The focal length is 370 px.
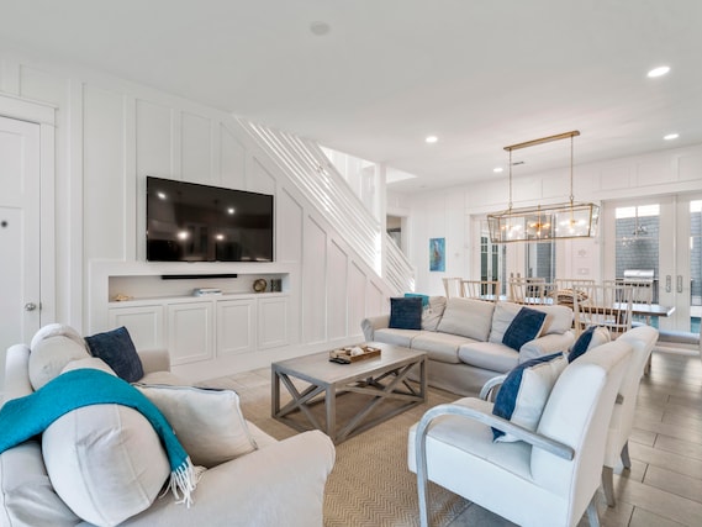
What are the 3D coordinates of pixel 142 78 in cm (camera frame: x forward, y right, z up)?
(338, -195, 173)

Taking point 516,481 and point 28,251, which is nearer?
point 516,481

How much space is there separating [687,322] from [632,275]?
90 cm

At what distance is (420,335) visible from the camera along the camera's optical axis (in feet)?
13.5

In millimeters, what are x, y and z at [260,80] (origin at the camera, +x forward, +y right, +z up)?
(3468, -856, 1726)

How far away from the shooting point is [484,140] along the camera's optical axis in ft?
16.7

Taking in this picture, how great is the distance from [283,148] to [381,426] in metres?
3.62

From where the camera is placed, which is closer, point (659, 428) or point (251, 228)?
point (659, 428)

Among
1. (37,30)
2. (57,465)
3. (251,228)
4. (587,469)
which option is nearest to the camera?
(57,465)

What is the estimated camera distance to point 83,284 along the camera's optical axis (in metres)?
3.20

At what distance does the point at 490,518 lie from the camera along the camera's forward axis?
6.27 feet

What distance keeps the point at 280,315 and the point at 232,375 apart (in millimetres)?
925

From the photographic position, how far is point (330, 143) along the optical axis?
524cm

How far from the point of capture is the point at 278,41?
2844mm

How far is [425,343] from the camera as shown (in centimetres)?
390

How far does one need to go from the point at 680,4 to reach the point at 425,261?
620 centimetres

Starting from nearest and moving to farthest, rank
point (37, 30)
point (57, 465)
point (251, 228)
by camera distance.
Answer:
point (57, 465) < point (37, 30) < point (251, 228)

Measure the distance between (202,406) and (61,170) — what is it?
300cm

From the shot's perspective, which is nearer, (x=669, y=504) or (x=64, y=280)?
(x=669, y=504)

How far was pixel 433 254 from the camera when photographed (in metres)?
8.31

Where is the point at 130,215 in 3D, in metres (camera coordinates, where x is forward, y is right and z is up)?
(3.48, -2.13, 0.46)

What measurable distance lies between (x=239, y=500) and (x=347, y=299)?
4.43 metres

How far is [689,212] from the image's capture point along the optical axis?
5.49 metres
